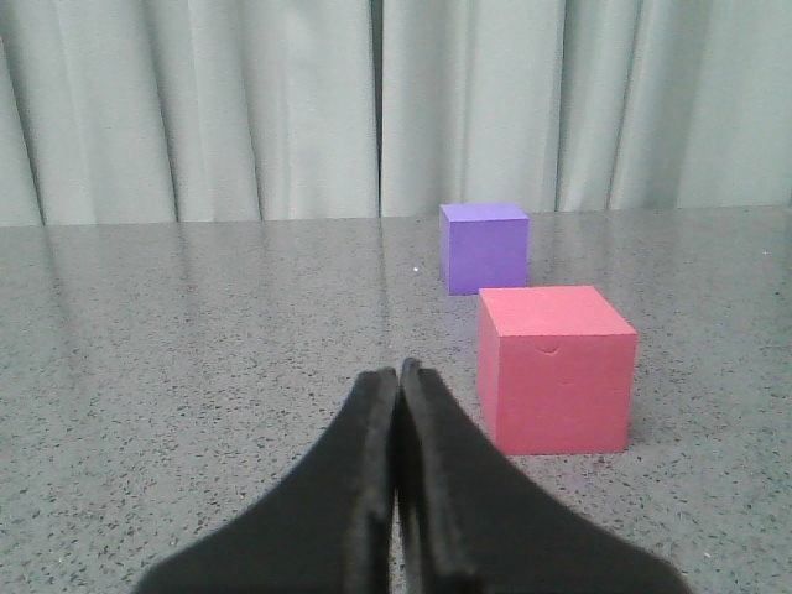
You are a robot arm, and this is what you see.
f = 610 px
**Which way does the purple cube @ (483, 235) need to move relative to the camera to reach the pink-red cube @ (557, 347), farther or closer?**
Closer

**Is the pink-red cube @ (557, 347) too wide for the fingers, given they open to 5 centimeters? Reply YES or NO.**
YES

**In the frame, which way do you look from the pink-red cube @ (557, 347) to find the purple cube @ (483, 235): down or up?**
Up

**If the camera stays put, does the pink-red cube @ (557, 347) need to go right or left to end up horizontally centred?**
Left

